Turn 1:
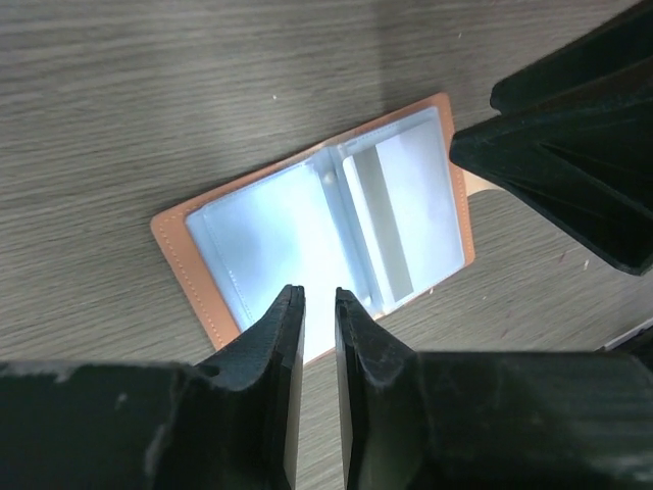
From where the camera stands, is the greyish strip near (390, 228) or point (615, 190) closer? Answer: point (615, 190)
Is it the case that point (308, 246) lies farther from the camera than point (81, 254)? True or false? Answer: true
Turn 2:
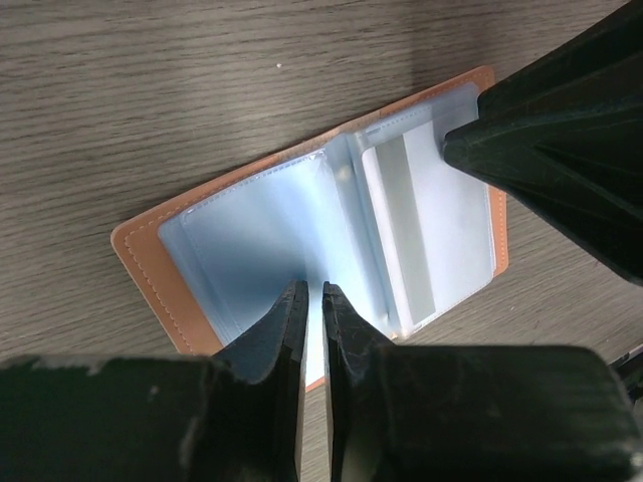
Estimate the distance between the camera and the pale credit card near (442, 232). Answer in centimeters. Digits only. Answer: 17.1
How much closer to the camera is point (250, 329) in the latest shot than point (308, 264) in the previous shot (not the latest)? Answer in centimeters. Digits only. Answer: 9.7
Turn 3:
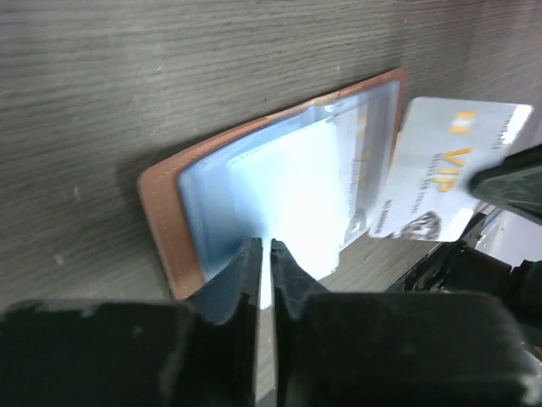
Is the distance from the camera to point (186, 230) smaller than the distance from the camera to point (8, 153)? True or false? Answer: false
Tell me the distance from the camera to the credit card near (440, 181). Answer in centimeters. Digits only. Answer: 17.2
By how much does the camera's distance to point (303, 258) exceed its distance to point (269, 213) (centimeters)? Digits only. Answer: 3.3
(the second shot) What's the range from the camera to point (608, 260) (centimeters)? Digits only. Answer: 12.0
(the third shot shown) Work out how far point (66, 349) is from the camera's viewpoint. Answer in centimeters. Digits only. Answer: 3.1
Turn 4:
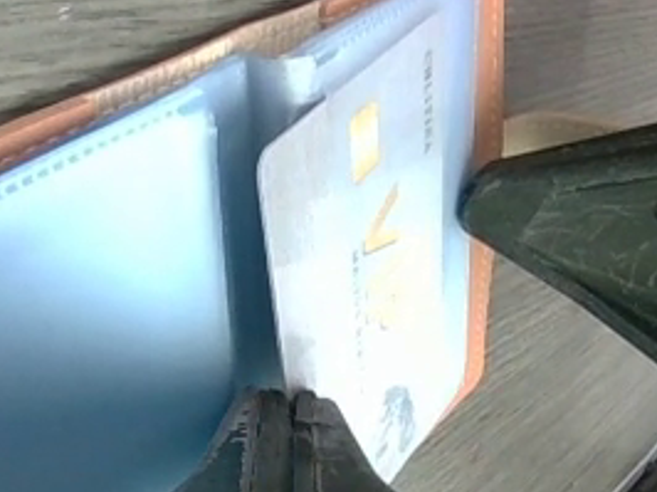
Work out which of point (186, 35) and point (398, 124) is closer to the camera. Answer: point (186, 35)
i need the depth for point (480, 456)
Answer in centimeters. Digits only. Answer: 25.8
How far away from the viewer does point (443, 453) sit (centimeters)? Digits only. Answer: 23.6
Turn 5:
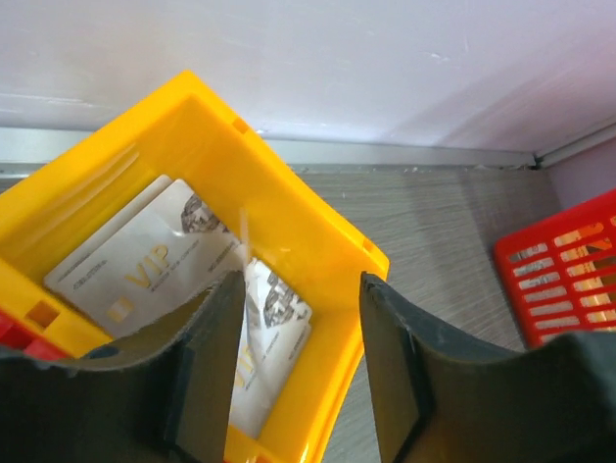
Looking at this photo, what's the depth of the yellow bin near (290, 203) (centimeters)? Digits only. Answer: 19.6
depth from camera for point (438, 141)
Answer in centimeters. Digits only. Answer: 44.3
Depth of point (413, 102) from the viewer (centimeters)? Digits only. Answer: 32.9
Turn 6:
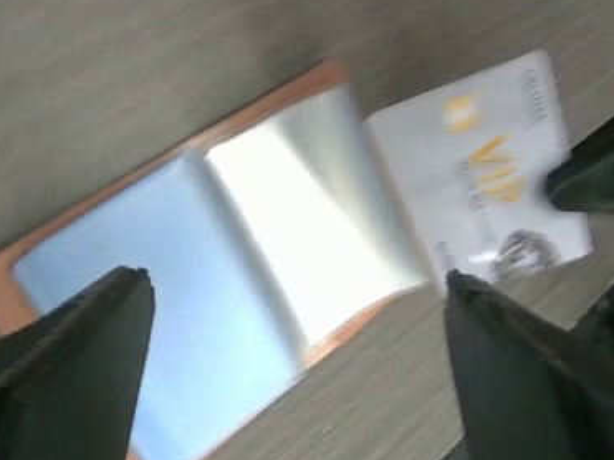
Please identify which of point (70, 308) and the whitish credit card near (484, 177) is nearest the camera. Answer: point (70, 308)
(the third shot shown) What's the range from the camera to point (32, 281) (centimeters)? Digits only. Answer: 10.0
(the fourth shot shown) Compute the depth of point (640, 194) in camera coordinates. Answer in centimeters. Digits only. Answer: 17.6
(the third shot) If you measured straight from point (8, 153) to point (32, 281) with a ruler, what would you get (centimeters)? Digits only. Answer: 4.0
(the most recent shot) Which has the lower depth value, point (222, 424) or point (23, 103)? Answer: point (23, 103)
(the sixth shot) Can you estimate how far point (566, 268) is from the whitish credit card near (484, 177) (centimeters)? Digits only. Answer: 19.0
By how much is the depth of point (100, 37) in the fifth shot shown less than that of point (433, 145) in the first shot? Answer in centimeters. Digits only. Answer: 3.4
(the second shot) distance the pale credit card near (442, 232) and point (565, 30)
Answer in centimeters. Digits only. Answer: 11.0
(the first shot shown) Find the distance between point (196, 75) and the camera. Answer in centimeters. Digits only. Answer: 15.6
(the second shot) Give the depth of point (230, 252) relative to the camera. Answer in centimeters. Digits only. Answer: 13.4
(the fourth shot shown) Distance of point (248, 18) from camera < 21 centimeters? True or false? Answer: true
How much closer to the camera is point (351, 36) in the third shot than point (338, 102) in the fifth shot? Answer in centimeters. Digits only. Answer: 13.9
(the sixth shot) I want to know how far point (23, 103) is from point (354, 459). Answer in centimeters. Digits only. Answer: 19.9
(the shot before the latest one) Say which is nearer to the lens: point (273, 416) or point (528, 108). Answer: point (273, 416)
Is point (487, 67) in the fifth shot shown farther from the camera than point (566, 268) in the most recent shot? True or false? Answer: false
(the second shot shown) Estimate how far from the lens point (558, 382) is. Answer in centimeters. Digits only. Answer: 3.3
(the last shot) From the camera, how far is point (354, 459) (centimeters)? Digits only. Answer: 29.0
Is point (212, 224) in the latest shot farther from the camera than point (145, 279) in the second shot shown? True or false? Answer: true
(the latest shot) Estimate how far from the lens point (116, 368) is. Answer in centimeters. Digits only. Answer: 12.5
